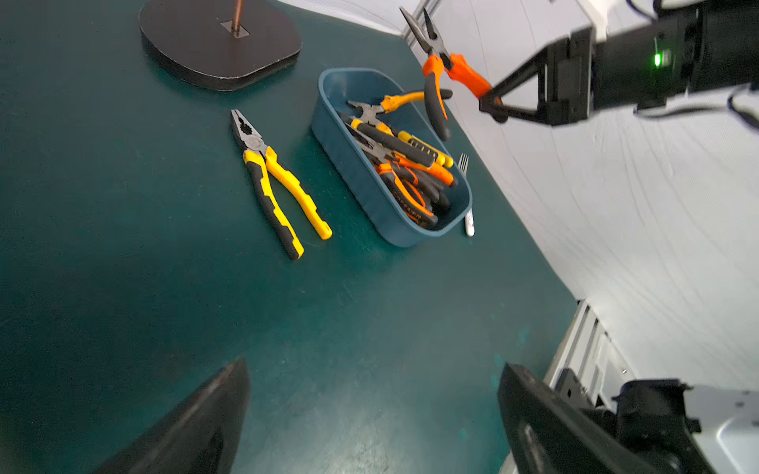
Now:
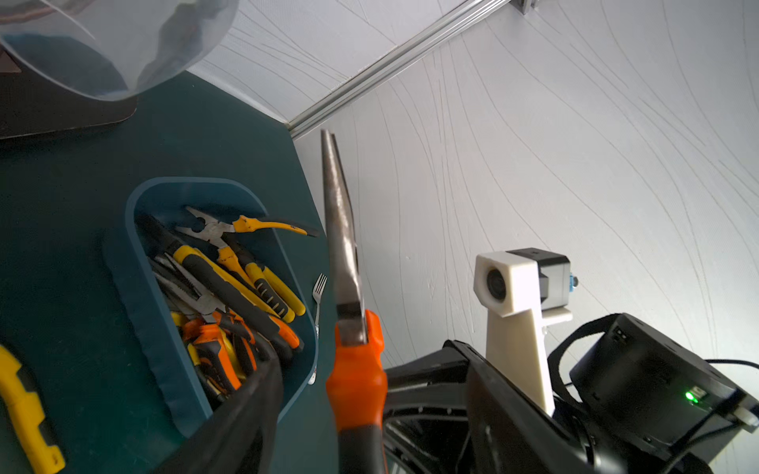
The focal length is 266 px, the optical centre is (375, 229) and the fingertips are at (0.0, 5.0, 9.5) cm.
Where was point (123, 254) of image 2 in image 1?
[325, 121]
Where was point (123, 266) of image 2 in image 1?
[326, 132]
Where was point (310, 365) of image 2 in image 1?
[465, 206]
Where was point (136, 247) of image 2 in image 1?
[333, 111]
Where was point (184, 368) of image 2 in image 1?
[380, 185]
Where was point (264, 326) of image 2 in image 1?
[421, 158]
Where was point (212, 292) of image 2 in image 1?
[380, 143]
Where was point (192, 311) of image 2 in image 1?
[371, 156]
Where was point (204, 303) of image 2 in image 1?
[377, 151]
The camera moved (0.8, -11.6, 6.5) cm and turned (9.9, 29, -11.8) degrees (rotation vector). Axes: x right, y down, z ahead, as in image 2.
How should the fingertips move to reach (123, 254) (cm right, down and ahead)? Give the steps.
In image 1: (325, 121)
Lens distortion: small, but non-square pixels can throw off triangulation
Estimated depth ≈ 21.4 cm
Right of the camera = (x - centre x) * depth / focal length = (123 - 375) * 21.4 / 266 = -20.3 cm
Down from the camera = (y - centre y) * depth / focal length = (254 - 229) * 21.4 / 266 = 2.0 cm
From the fingertips = (right, down, depth) - fingertips = (-20.3, 2.0, 21.4) - (0.0, 5.0, 9.5) = (-20.3, -3.0, 11.9) cm
Would closing now pinch that exact spot? no
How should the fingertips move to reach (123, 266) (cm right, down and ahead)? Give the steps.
In image 1: (326, 132)
Lens distortion: small, but non-square pixels can throw off triangulation
Estimated depth ≈ 21.7 cm
Right of the camera = (x - centre x) * depth / focal length = (123 - 375) * 21.7 / 266 = -20.6 cm
Down from the camera = (y - centre y) * depth / focal length = (266 - 229) * 21.7 / 266 = 3.0 cm
From the fingertips = (right, down, depth) - fingertips = (-20.6, 3.0, 21.7) - (0.0, 5.0, 9.5) = (-20.6, -2.0, 12.2) cm
Would closing now pinch that exact spot? no
